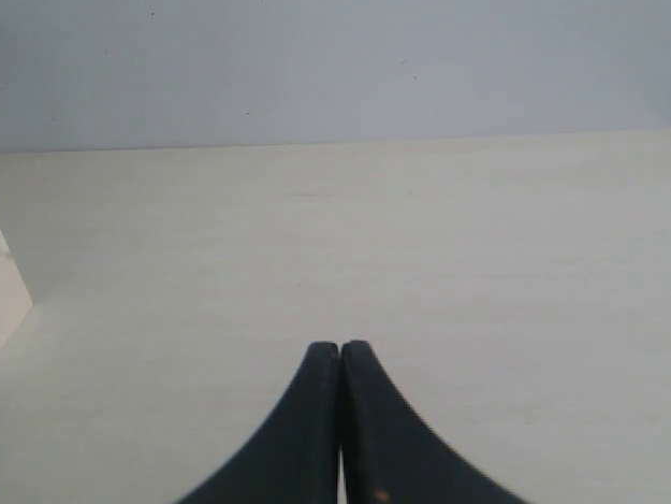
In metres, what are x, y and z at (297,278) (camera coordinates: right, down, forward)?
(-0.032, 0.023, 0.453)

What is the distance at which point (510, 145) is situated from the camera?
26.16 inches

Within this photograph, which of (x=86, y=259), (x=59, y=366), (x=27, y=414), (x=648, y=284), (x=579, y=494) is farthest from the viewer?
(x=86, y=259)

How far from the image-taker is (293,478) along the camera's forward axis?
69 millimetres

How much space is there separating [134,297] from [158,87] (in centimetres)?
32.8

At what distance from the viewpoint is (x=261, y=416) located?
33.7 cm

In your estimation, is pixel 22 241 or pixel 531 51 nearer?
pixel 22 241

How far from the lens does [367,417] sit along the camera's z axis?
0.085 meters

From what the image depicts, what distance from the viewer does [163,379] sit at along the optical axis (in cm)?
36.5

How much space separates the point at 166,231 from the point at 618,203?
0.453m

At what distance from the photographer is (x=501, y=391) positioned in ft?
1.138

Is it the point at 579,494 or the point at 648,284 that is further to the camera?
the point at 648,284

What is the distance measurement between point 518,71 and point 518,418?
0.460 meters

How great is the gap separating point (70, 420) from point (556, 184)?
50.4 centimetres

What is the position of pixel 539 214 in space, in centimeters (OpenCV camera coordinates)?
(20.2, -3.7, 52.8)

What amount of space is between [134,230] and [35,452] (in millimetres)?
248

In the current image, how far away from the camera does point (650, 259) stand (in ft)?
1.509

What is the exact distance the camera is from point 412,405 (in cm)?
33.9

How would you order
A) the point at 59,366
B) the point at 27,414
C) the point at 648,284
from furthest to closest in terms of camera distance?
the point at 648,284 > the point at 59,366 > the point at 27,414

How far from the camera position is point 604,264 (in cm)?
45.5

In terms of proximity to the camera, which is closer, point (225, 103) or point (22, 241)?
point (22, 241)

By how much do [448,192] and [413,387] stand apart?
274 mm

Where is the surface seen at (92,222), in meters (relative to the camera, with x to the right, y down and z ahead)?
(-0.247, -0.030, 0.541)
